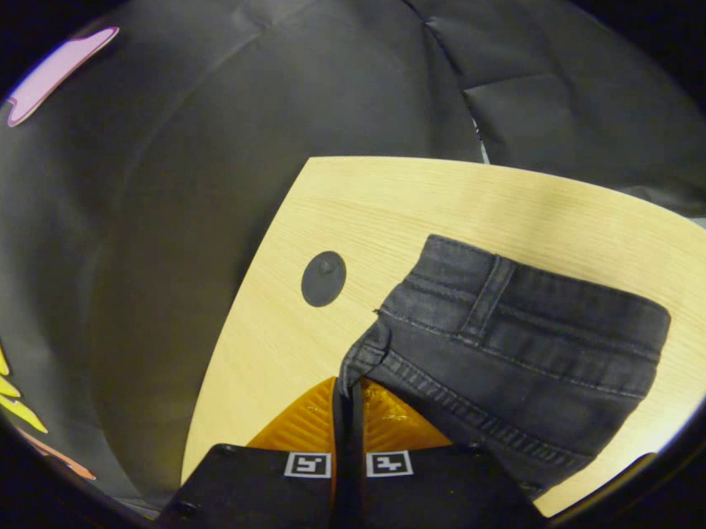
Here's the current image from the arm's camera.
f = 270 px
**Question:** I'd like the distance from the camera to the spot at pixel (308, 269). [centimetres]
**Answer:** Depth: 27.1 cm.

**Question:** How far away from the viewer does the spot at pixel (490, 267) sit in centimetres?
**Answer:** The depth is 14.5 cm.

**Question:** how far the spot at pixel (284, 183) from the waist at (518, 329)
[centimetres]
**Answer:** It's about 34.5 cm.

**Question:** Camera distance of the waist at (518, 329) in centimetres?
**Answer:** Somewhere near 12.0 cm.

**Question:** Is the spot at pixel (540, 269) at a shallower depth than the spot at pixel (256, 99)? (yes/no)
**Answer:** yes

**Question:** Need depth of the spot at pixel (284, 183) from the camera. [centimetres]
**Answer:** It's roughly 35.5 cm from the lens.

